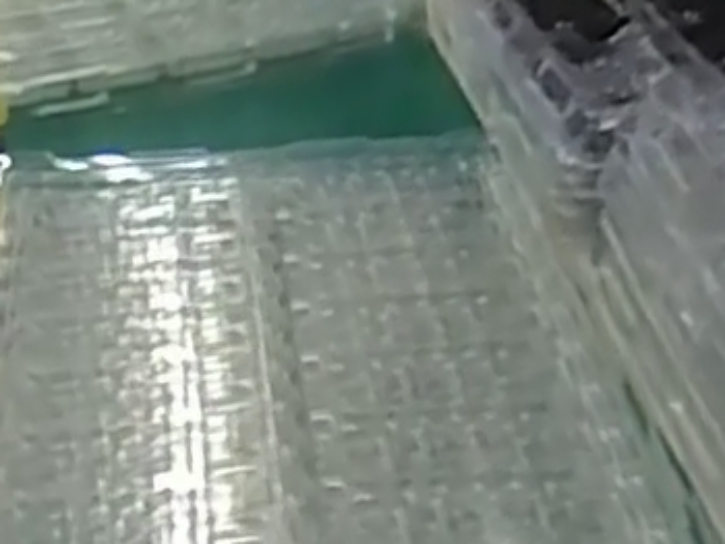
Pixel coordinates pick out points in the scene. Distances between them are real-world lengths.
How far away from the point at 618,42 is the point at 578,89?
0.180 ft

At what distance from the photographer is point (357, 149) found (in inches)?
26.01

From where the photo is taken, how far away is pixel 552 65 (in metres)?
0.695

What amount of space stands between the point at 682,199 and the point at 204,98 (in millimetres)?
364

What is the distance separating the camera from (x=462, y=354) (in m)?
0.532

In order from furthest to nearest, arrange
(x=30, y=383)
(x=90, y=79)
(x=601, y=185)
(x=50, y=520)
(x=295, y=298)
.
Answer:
1. (x=90, y=79)
2. (x=601, y=185)
3. (x=295, y=298)
4. (x=30, y=383)
5. (x=50, y=520)

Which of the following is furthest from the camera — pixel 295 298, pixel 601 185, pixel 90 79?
pixel 90 79

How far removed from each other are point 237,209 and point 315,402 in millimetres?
158

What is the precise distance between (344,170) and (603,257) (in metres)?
0.132

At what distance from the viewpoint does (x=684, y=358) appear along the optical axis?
0.520 metres

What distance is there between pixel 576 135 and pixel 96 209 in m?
0.237

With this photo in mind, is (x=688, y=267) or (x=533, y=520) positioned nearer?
(x=533, y=520)

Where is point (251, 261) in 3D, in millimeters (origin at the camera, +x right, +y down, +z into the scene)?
(-51, -5, 594)

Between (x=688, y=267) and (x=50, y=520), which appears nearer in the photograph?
(x=50, y=520)

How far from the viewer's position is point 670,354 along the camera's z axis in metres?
0.531

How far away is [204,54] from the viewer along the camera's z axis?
80.9 centimetres

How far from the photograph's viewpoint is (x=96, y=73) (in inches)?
31.02

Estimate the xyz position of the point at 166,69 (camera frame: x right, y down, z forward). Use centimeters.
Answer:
(-12.2, -12.6, 80.6)

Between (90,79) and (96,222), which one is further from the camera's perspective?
(90,79)

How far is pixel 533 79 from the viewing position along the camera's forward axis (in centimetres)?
69.3

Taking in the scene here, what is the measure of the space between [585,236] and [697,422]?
159 mm

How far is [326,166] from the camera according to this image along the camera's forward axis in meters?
0.653

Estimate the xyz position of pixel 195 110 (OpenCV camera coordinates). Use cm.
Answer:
(-10.7, -10.3, 82.7)
